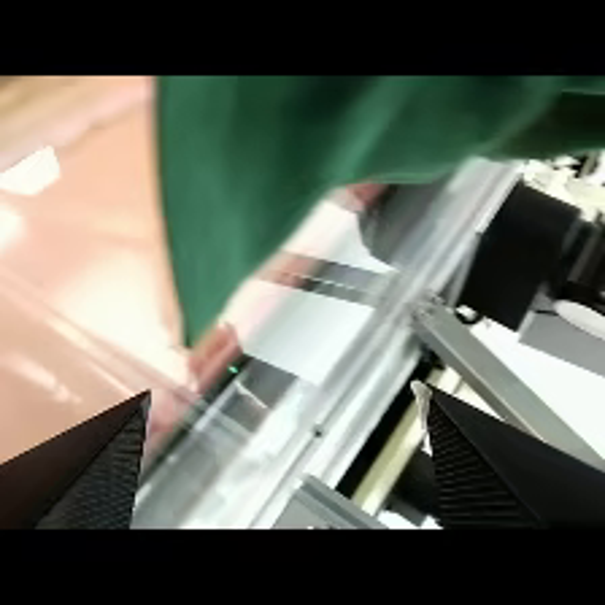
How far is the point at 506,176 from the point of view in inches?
24.21

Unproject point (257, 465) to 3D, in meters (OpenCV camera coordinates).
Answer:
(-0.014, 0.088, 0.373)

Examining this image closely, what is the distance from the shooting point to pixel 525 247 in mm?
588

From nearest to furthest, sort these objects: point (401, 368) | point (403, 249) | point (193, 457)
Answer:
point (193, 457), point (403, 249), point (401, 368)

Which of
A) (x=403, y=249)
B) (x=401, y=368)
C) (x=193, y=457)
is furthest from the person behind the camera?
(x=401, y=368)

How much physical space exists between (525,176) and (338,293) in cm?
34.5

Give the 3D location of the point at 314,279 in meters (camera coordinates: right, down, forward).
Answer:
(0.018, -0.018, 0.361)

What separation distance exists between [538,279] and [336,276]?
290mm

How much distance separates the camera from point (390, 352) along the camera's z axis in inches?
21.04

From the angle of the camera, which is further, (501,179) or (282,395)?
(501,179)

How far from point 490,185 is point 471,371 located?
206mm

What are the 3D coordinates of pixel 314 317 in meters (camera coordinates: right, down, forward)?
(0.019, 0.003, 0.375)

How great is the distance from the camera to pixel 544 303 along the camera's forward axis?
0.627m

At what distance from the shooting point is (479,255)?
618 mm

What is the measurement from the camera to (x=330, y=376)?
1.374 ft

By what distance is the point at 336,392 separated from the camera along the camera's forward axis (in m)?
0.440

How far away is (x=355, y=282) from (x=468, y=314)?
314 mm

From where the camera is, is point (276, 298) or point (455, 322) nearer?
point (276, 298)

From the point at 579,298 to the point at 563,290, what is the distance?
0.017 m

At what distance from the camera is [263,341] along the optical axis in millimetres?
338

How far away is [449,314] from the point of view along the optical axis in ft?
1.708

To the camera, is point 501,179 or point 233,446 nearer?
point 233,446

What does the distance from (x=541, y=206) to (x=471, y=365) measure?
20.1 cm
